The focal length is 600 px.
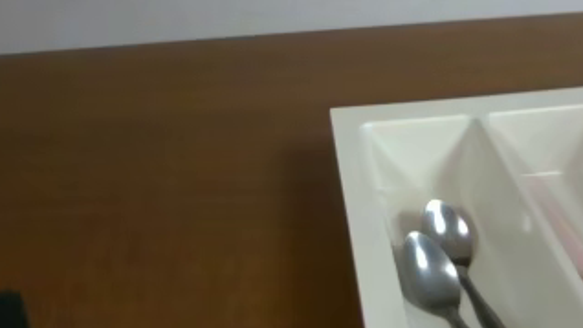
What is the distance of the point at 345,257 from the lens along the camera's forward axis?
0.344m

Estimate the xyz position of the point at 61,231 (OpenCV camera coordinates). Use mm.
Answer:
(-144, 42, 385)

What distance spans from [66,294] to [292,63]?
0.296 m

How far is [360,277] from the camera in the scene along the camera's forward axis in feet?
0.880

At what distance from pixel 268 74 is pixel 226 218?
0.643 ft

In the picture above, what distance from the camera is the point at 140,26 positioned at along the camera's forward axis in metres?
0.607

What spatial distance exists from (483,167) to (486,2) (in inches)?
12.18

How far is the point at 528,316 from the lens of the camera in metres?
0.289

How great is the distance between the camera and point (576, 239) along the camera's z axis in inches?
13.28

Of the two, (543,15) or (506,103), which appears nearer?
(506,103)

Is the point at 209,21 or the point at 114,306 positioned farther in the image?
the point at 209,21

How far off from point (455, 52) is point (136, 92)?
29.4 centimetres

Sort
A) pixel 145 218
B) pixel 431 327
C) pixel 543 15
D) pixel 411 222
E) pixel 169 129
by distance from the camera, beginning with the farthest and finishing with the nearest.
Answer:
1. pixel 543 15
2. pixel 169 129
3. pixel 145 218
4. pixel 411 222
5. pixel 431 327

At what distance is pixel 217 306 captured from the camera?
32.5 cm

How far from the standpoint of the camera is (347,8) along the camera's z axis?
0.599 meters

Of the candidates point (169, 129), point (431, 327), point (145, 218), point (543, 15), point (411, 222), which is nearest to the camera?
point (431, 327)

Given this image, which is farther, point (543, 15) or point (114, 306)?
point (543, 15)

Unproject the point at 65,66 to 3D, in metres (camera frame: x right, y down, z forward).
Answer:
(-0.222, -0.096, 0.587)

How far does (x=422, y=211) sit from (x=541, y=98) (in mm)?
106

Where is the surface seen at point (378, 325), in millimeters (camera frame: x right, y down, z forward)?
(36, 65, 247)

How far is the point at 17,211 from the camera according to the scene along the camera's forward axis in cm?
40.4

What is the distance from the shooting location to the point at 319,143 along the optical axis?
441 mm

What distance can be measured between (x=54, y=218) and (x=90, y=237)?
36 millimetres
